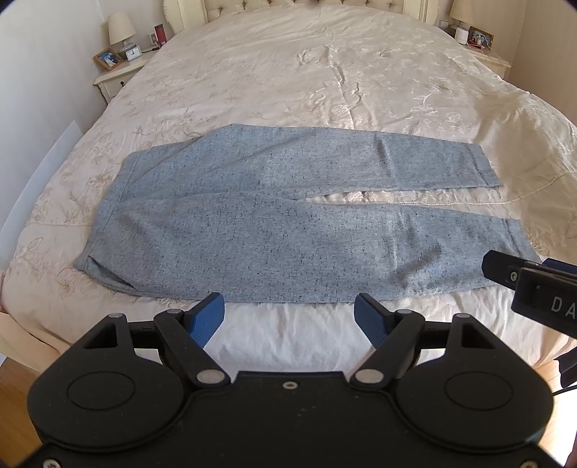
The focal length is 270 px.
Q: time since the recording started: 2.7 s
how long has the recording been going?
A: 2.7 seconds
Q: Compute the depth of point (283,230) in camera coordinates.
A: 42.4 centimeters
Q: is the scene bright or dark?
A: bright and evenly lit
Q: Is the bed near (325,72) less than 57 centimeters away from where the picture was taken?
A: Nope
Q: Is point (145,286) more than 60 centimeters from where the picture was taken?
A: Nope
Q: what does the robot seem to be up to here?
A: probably folding or spreading a cloth
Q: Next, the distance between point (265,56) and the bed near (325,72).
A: 29.9 centimeters
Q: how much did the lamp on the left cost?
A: i can't tell the lamp's price from a photo.
